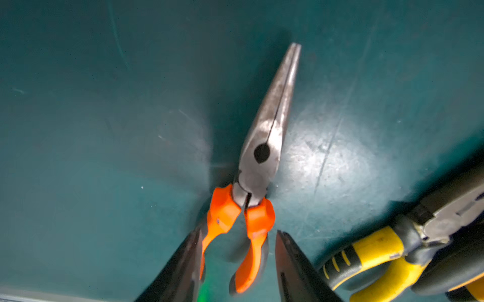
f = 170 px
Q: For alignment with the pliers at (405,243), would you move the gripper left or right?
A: right
